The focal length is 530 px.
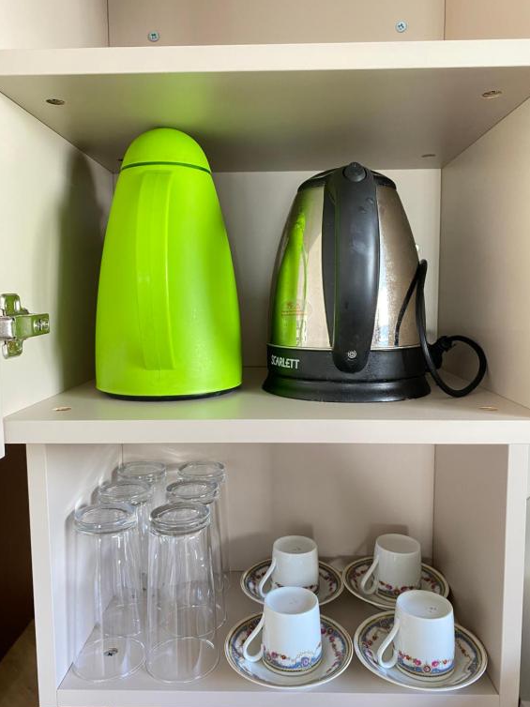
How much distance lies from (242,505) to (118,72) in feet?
1.93

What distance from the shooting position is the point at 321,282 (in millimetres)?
544

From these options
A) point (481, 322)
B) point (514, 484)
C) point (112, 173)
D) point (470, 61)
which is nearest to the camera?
point (470, 61)

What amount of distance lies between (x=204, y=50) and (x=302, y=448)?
53cm

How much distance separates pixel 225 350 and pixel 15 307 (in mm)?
210

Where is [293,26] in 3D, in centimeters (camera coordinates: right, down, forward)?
(4, -44, 73)

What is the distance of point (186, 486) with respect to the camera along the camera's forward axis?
2.22 ft

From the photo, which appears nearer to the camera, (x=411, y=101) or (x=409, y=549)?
(x=411, y=101)

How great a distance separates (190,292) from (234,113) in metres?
0.19

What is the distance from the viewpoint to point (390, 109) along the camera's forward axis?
0.54 meters

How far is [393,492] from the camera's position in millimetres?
792

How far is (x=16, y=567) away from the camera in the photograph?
3.20ft

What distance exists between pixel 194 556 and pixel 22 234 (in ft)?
1.38

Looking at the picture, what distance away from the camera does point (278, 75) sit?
455mm

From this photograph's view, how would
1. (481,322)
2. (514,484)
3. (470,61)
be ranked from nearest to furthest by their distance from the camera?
(470,61) < (514,484) < (481,322)

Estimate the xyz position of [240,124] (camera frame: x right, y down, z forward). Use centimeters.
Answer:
(-3, -24, 57)

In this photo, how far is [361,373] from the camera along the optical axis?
54cm

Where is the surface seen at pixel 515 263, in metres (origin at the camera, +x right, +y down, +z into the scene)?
(0.25, -0.09, 0.53)

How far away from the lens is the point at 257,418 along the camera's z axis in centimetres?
48

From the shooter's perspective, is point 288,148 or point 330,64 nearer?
point 330,64

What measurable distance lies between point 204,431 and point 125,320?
0.16 meters

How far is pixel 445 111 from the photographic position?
54 cm

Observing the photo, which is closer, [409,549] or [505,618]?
[505,618]
